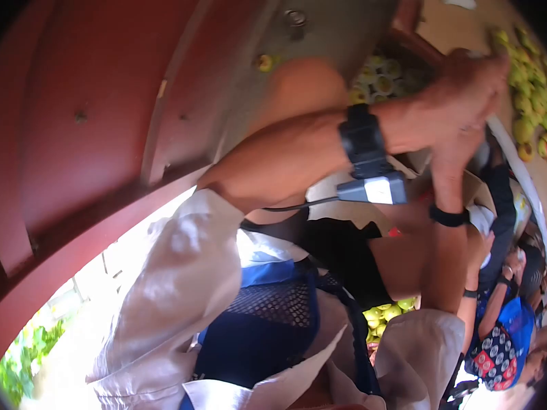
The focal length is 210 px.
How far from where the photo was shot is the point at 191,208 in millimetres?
201

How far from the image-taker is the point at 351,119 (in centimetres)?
15.4

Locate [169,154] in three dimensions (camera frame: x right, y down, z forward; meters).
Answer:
(-0.217, -0.108, 0.392)

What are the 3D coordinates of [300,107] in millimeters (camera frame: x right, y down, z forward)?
(30, -105, 208)

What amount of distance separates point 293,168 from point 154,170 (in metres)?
0.301

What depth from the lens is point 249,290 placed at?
0.829 ft

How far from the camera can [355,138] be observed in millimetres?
154

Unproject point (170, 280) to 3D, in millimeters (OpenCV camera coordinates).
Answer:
(-86, 62, 152)

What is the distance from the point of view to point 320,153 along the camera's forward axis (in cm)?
17.9

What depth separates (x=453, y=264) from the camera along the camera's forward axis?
0.212 metres

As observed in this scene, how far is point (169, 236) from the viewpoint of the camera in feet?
0.611

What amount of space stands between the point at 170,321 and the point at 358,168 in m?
0.210

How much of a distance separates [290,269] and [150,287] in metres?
0.188

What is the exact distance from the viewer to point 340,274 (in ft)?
1.857

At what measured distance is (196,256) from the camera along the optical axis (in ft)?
0.560
